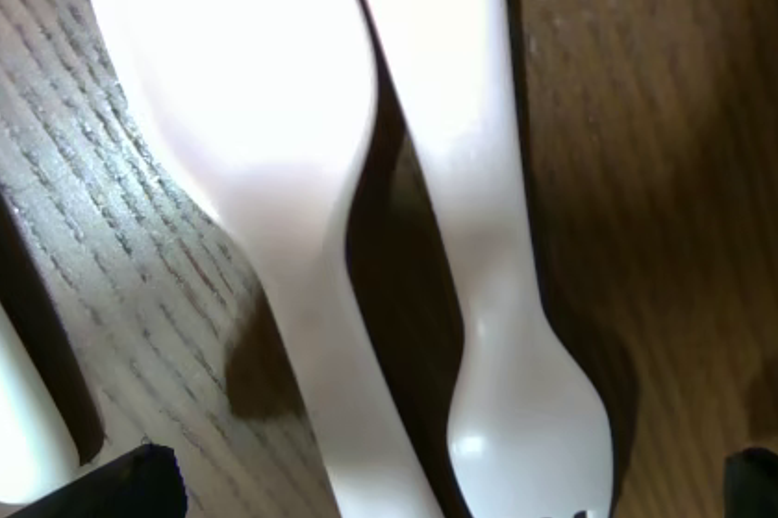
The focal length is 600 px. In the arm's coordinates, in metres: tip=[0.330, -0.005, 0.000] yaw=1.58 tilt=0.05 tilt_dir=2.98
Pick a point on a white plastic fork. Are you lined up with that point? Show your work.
White plastic fork: pixel (528, 424)
Spot straight below the gripper: (439, 452)
Gap right in the picture: about 0.015 m
Gap up in the picture: about 0.006 m
Picture right, in the arm's axes = (cos(yaw), sin(yaw)) = (cos(1.58), sin(1.58)) = (-0.009, 1.000)
Picture up, in the arm's axes = (-sin(yaw), cos(yaw)) = (-1.000, -0.009)
Move = gap right * picture right + gap up * picture up = 0.015 * (-0.009, 1.000) + 0.006 * (-1.000, -0.009) = (-0.006, 0.015) m
New position = tip + move = (0.330, -0.005) + (-0.006, 0.015) = (0.324, 0.010) m
Distance to move = sqrt((-0.006)^2 + 0.015^2) = 0.016 m
Lined up (within 0.02 m)? 0.016 < 0.02, so yes
